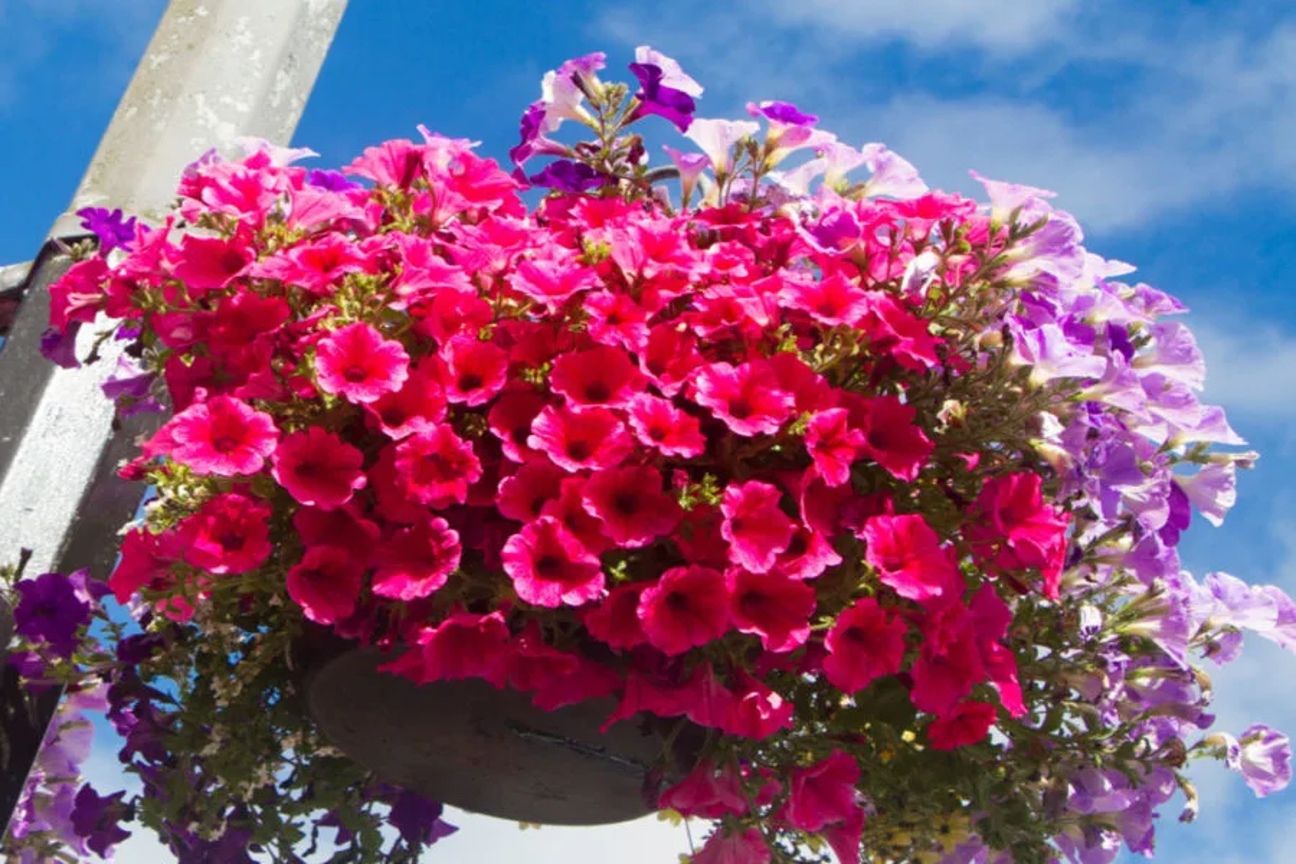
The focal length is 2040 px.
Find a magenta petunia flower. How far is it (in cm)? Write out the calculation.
Position in the image: (219, 437)
Endpoints: (154, 438), (278, 437)
Size in the image = √((278 − 154)² + (438 − 437)²) = 124 px
Physical size ≈ 6.6 cm
Distance = focal length × physical size ÷ size in the image = 2040 × 6.6 ÷ 124 = 108.6 cm
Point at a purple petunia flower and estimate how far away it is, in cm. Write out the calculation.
Position in the image: (52, 611)
Endpoints: (30, 579), (75, 650)
Size in the image = √((75 − 30)² + (650 − 579)²) = 84 px
Physical size ≈ 5.3 cm
Distance = focal length × physical size ÷ size in the image = 2040 × 5.3 ÷ 84 = 128.7 cm
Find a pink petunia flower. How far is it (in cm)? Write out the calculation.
Position in the image: (458, 651)
Endpoints: (379, 667), (507, 640)
Size in the image = √((507 − 379)² + (667 − 640)²) = 131 px
Physical size ≈ 6.9 cm
Distance = focal length × physical size ÷ size in the image = 2040 × 6.9 ÷ 131 = 107.5 cm
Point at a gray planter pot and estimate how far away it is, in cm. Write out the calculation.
Position in the image: (488, 743)
Endpoints: (307, 700), (676, 775)
Size in the image = √((676 − 307)² + (775 − 700)²) = 377 px
Physical size ≈ 21.8 cm
Distance = focal length × physical size ÷ size in the image = 2040 × 21.8 ÷ 377 = 118.0 cm
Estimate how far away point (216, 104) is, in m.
1.55
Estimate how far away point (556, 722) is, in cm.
115.9
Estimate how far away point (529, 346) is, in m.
1.11
